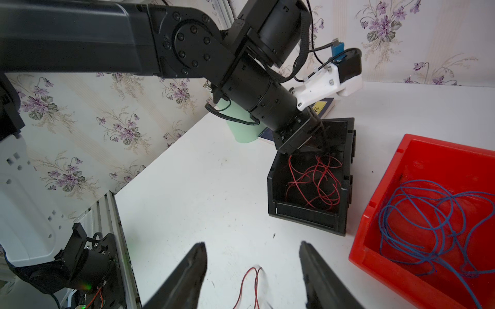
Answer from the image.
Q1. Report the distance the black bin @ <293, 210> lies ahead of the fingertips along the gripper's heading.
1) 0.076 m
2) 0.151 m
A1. 2

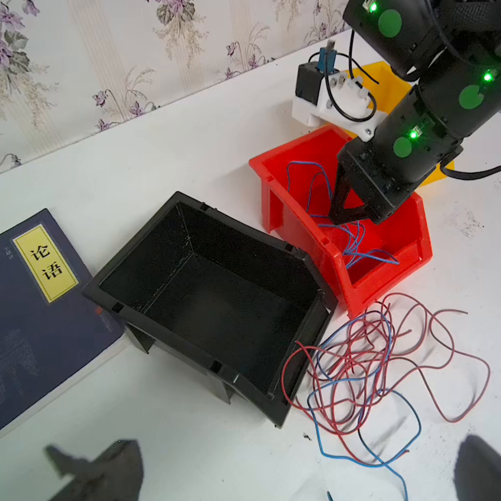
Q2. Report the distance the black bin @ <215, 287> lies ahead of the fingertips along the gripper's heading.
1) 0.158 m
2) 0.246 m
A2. 2

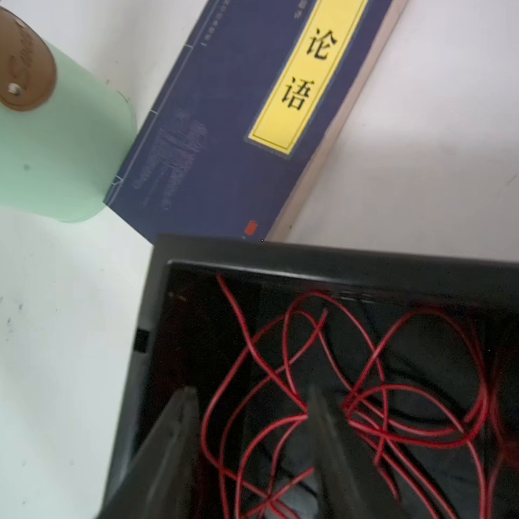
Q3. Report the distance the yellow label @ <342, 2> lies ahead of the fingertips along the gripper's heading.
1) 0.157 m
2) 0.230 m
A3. 1

